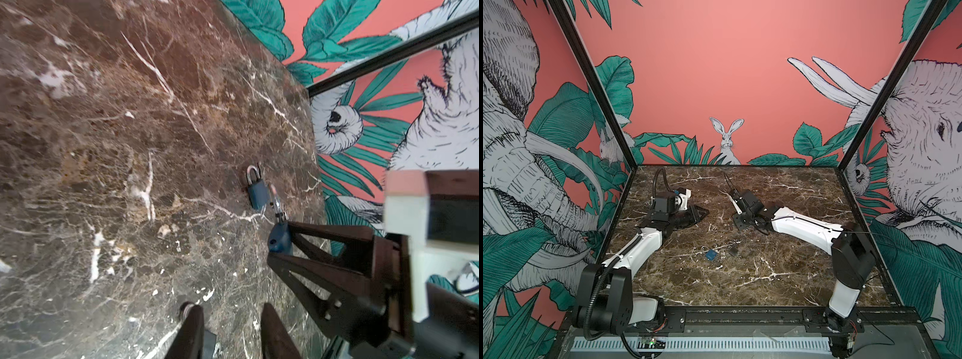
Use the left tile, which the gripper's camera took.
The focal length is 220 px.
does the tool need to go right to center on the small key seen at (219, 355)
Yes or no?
No
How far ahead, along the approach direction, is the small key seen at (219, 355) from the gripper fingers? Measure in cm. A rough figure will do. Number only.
10
